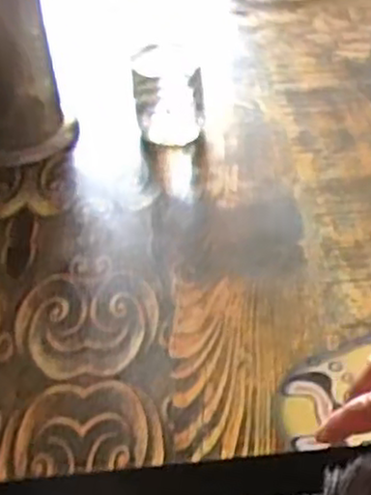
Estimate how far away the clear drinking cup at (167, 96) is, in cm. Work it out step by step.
Edge pixels: (163, 43), (173, 149)
Actual size ≈ 9.4 cm
Apparent size = √((173 - 163)² + (149 - 43)²) = 106 px
Focal length ≈ 730 px
Depth = focal length × actual size / apparent size = 730 × 9.4 / 106 = 64.7 cm
